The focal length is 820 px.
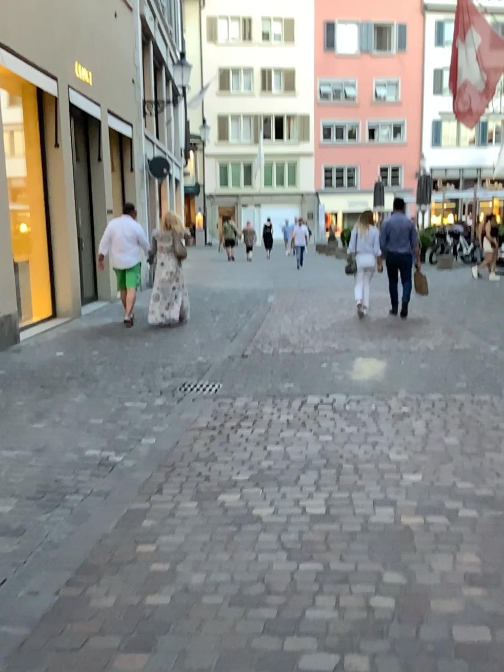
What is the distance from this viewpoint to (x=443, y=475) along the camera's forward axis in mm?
4167

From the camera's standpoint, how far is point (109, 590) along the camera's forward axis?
3.03 meters

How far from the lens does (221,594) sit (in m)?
2.94

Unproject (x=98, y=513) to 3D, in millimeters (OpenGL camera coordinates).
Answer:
(-735, -853, -3872)

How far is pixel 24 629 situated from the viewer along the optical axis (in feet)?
8.98

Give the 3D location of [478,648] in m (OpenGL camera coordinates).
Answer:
(0.70, -0.97, -2.49)

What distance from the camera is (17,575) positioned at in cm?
318

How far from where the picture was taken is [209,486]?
4.17m

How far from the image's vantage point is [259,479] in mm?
4243

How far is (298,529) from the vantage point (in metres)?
3.55

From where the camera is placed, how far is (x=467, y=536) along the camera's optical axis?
340 centimetres
